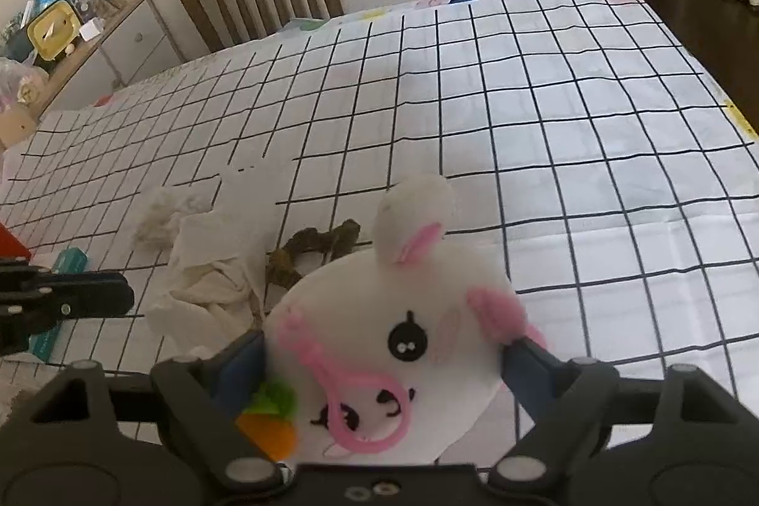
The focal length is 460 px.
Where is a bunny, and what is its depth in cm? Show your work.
Position in the image: (385, 343)
Edges: (297, 441), (483, 256)
Span in the image = √((483 - 297)² + (441 - 256)²) = 262 px
True span ≈ 7.3 cm
Distance = focal length · true span / span in the image = 460 · 7.3 / 262 = 12.8 cm
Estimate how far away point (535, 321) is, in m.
0.227
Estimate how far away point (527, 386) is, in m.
0.109
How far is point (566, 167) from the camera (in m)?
0.287
